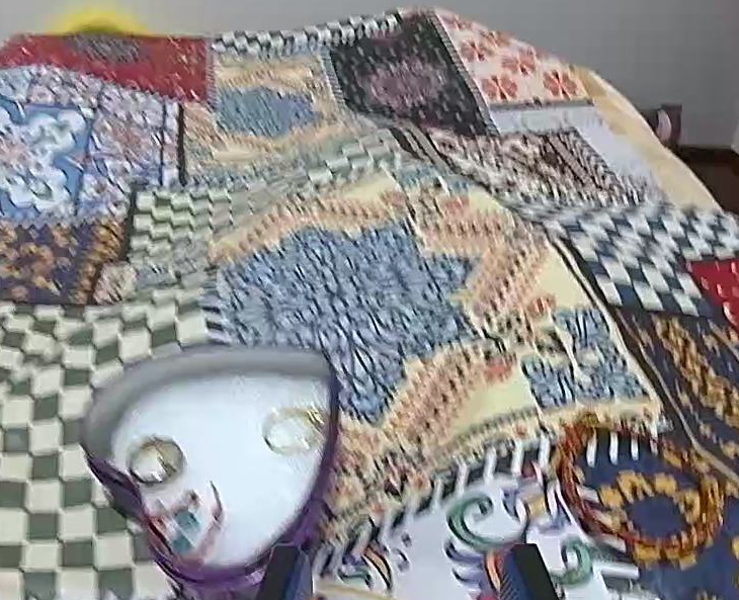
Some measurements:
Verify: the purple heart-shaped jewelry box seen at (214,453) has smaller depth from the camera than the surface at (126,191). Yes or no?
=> yes
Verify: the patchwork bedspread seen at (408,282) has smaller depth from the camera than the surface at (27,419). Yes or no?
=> no
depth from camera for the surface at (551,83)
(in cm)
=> 66.5 cm
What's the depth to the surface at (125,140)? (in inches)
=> 19.4 in
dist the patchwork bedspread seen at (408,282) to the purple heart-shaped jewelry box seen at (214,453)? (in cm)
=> 13.1 cm
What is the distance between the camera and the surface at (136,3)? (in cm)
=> 117.8 cm
